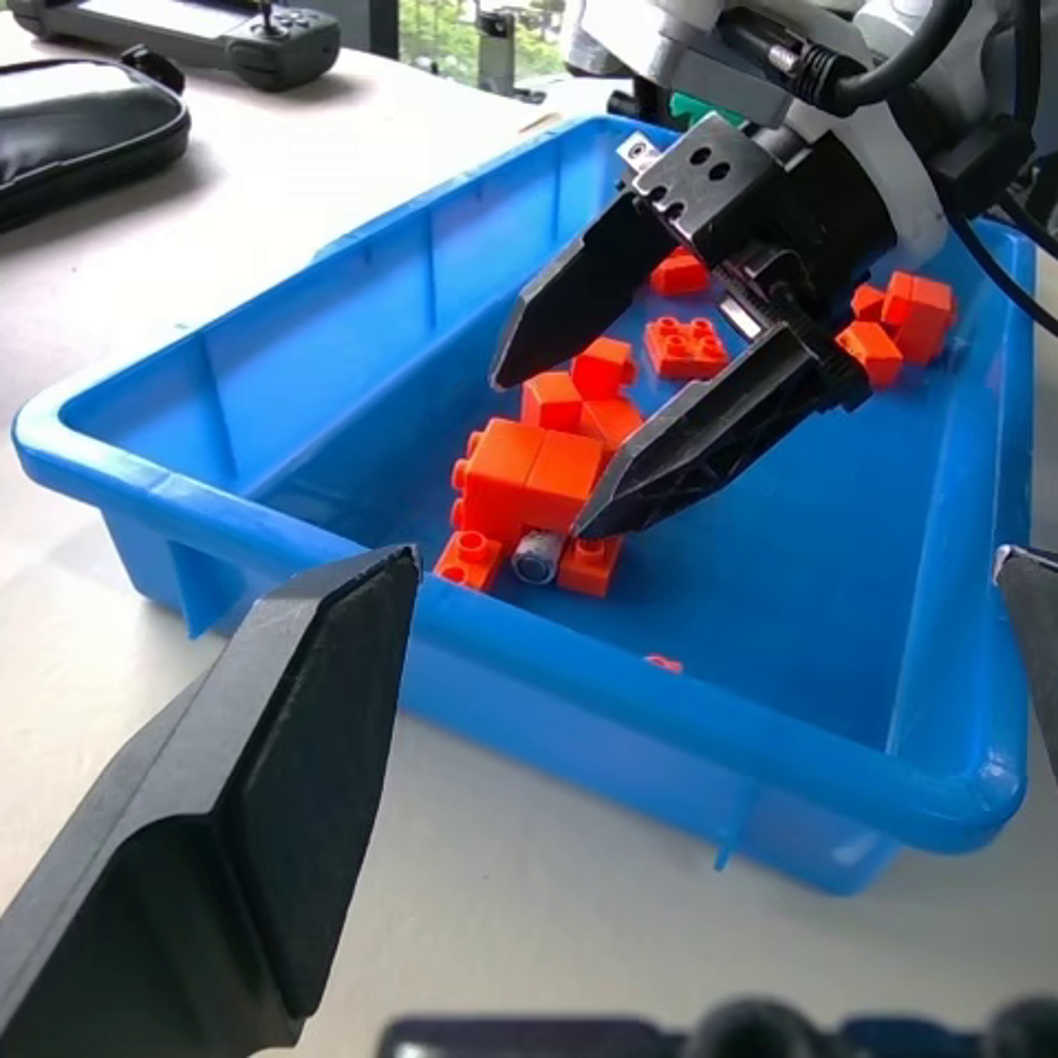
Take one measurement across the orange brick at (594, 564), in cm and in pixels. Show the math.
Actual size ≈ 1.5 cm
Opposite edges: (562, 556), (613, 569)
Size in the image = √((613 − 562)² + (569 − 556)²) = 53 px
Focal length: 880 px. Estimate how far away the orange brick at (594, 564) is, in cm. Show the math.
Distance from the camera = focal length × actual size / size in the image = 880 × 1.5 / 53 = 24.9 cm
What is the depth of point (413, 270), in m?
0.319
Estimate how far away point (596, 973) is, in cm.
18.4
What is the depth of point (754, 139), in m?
0.227
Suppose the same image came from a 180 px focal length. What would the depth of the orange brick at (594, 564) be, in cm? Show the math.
Distance from the camera = focal length × actual size / size in the image = 180 × 1.5 / 53 = 5.1 cm
